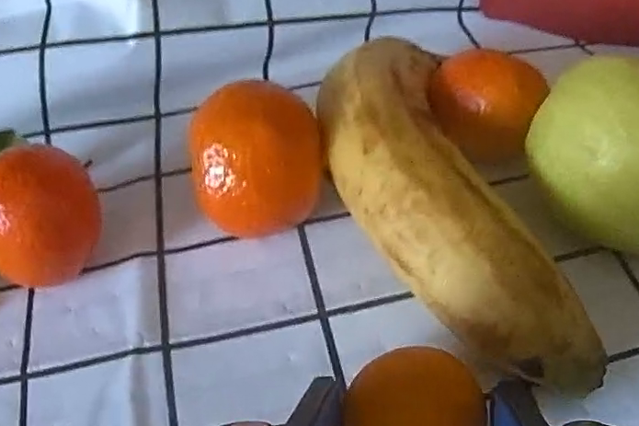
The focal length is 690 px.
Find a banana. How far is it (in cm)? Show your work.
Pixel: (452, 210)
Edge pixels: (392, 269), (505, 201)
Size in the image = sqrt((505 - 392)**2 + (269 - 201)**2) = 132 px
True size ~ 3.5 cm
Distance from the camera = focal length * true size / size in the image = 690 * 3.5 / 132 = 18.3 cm
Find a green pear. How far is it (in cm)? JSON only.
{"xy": [631, 154], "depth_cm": 18.2}
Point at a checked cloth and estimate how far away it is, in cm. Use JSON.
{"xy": [61, 7], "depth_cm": 23.9}
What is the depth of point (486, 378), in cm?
18.4
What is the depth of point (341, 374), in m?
0.186
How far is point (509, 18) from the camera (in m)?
0.312
